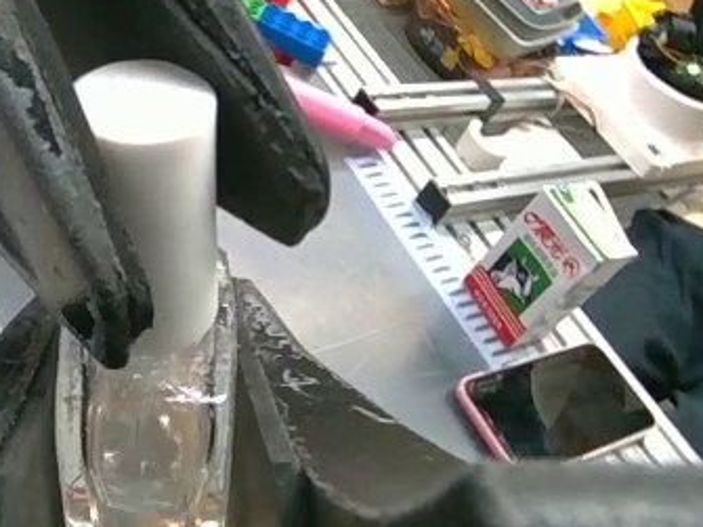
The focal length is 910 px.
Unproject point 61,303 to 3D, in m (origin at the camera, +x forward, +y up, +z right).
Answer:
(0.096, -0.005, -0.032)

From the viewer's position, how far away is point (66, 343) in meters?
0.113

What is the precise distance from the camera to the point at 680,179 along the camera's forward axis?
3.157 ft

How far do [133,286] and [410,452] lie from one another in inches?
1.25

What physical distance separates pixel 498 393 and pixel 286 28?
0.343 meters

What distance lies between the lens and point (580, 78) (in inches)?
37.19

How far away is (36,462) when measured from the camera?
94 mm

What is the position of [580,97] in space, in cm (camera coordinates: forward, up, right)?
(93.8, 16.5, 21.7)

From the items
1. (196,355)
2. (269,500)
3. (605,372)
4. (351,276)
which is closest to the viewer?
(269,500)

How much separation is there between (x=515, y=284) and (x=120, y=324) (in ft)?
2.031

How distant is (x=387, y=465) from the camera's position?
0.260 feet

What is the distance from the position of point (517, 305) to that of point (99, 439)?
0.611 m

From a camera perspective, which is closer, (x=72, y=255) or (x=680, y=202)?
(x=72, y=255)

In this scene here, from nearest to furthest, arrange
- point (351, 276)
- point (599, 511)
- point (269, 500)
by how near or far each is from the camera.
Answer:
1. point (599, 511)
2. point (269, 500)
3. point (351, 276)

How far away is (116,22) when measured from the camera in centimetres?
9.4

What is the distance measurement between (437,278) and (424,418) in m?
0.133

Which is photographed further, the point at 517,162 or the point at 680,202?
the point at 680,202

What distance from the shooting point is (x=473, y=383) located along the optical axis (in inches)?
26.07

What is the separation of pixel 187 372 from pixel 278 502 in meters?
0.034

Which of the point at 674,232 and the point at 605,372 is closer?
the point at 605,372

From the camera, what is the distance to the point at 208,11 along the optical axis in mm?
93

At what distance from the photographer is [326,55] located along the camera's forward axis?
84.6 centimetres

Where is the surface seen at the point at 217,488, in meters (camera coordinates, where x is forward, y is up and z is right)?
(0.111, -0.027, -0.017)
